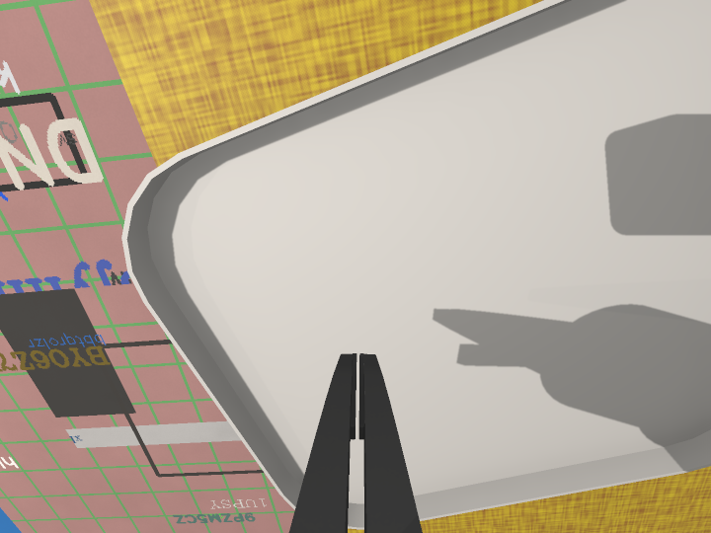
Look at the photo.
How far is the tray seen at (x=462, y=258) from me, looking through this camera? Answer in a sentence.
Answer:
In this image, the depth of the tray seen at (x=462, y=258) is roughly 0.154 meters.
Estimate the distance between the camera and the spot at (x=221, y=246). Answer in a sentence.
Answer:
From the lens, the spot at (x=221, y=246) is about 0.155 meters away.
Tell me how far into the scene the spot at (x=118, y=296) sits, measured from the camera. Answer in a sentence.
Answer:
From where the picture was taken, the spot at (x=118, y=296) is about 0.173 meters away.
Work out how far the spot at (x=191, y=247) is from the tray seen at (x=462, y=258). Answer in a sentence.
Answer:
A straight line from the spot at (x=191, y=247) to the tray seen at (x=462, y=258) would be 0.123 meters long.
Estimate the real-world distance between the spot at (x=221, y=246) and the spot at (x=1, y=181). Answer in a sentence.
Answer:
Measured in 3D, the distance from the spot at (x=221, y=246) to the spot at (x=1, y=181) is 0.098 meters.
